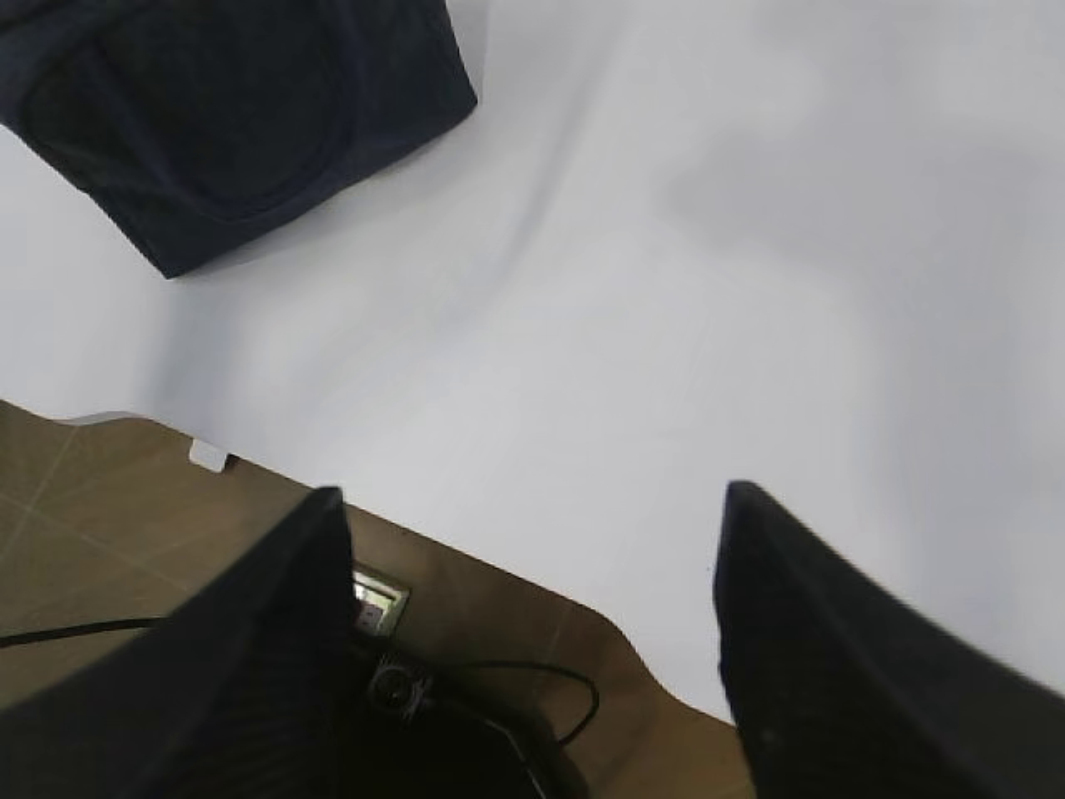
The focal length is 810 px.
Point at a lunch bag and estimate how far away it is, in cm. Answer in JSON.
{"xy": [215, 117], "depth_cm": 42.3}
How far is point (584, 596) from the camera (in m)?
0.45
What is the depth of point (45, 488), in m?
1.24
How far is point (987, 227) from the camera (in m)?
0.48
